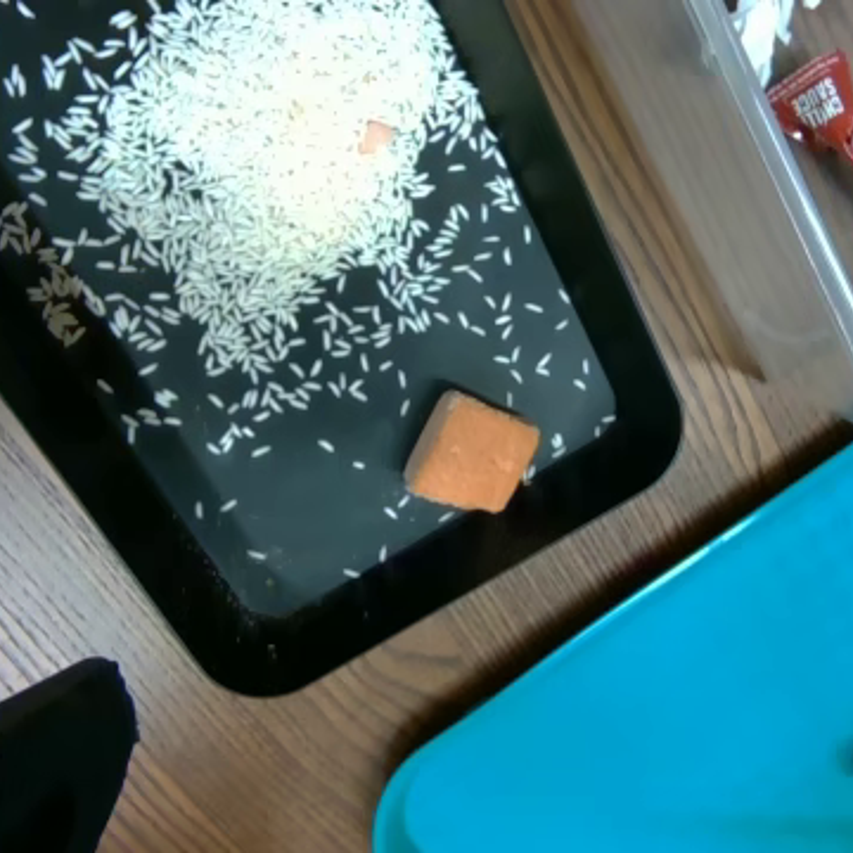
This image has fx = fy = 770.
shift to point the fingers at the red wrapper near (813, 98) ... Right: 115 mm, then up: 58 mm.
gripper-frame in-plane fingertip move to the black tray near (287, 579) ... Left: 80 mm, then down: 108 mm.
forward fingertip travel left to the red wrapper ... 232 mm.
